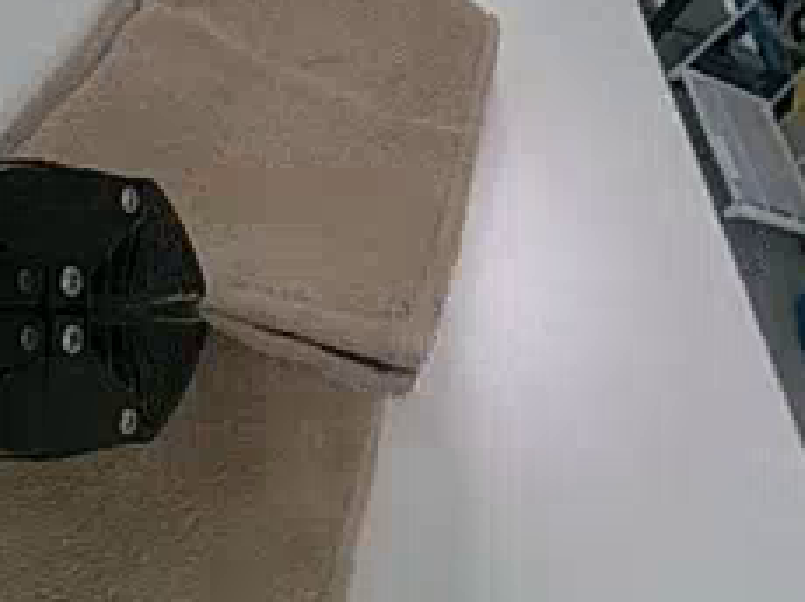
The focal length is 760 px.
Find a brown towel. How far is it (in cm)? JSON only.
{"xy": [274, 82], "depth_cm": 34.3}
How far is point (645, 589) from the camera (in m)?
0.320
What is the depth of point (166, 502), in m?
0.241
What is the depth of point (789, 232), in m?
2.259
